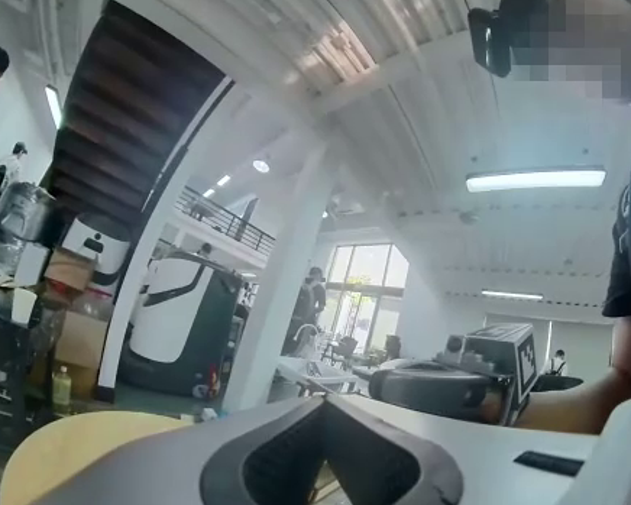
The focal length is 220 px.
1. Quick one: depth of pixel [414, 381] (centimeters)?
13.8
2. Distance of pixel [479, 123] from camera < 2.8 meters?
Yes
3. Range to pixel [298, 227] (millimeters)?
1636
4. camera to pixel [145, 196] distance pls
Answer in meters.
2.199
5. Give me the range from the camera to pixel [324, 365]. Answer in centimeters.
186.2
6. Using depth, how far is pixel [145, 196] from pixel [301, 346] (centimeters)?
241.7
